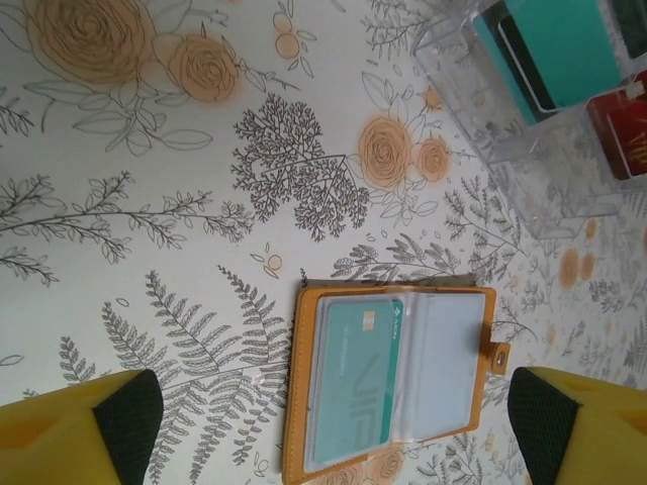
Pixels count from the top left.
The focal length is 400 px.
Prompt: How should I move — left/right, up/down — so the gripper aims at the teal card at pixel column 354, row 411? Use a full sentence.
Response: To center the teal card at pixel column 354, row 411 on the tool axis, the gripper moves 0.5 inches to the right and 4.2 inches down.

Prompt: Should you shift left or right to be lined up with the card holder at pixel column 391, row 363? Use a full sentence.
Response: In this image, the card holder at pixel column 391, row 363 sits on the gripper's right.

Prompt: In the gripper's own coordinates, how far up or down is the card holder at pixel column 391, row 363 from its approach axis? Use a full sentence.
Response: In the gripper's own frame, the vertical correction needed to align with the card holder at pixel column 391, row 363 is 3.6 inches down.

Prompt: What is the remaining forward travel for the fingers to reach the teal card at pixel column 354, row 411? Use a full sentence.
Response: The along-axis distance from the fingertips to the teal card at pixel column 354, row 411 works out to 3.4 inches.

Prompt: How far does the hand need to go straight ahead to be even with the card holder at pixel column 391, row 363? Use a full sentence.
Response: The forward offset of the card holder at pixel column 391, row 363 from the gripper's fingertips along the gripper's axis is 4.2 inches.

